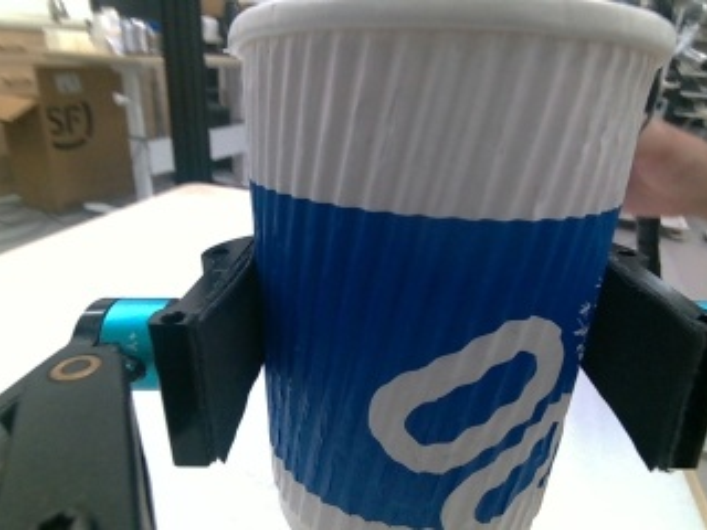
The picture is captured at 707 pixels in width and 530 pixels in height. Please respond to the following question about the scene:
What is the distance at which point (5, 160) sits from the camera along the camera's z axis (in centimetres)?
248.2

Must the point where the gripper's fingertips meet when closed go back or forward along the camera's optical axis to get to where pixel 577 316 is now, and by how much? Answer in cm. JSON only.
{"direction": "back", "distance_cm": 3.8}

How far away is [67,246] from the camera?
463 mm

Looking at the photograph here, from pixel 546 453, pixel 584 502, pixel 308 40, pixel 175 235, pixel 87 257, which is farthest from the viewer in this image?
pixel 175 235

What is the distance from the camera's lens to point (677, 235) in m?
2.542

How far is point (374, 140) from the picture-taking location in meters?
0.060

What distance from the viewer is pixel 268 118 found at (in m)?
0.070

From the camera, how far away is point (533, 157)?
5.8 cm

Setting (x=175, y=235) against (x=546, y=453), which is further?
(x=175, y=235)

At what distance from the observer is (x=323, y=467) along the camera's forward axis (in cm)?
8.2

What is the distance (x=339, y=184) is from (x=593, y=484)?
9.44 inches

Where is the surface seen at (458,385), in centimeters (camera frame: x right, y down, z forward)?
(1.5, 1.7, 6.9)

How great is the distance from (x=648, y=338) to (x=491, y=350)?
0.029m

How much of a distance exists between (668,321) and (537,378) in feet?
0.071

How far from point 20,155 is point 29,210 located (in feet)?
0.848

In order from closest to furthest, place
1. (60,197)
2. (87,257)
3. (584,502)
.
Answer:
(584,502)
(87,257)
(60,197)

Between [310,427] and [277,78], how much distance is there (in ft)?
0.181

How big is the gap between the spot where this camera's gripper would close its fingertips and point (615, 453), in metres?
0.215

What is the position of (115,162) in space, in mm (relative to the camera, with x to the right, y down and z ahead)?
(-1221, -530, 2511)

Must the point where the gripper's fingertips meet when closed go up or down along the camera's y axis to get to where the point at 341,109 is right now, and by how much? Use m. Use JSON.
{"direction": "up", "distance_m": 0.021}

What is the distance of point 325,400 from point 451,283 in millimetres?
29

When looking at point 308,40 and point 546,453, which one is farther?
point 546,453

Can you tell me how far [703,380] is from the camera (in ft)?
0.218

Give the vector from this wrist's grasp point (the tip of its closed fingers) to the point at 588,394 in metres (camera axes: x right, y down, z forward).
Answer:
(0.135, 0.080, 0.187)

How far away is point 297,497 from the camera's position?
9.0cm

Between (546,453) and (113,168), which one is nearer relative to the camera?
(546,453)

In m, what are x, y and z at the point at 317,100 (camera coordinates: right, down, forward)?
(-0.005, -0.021, 0.062)
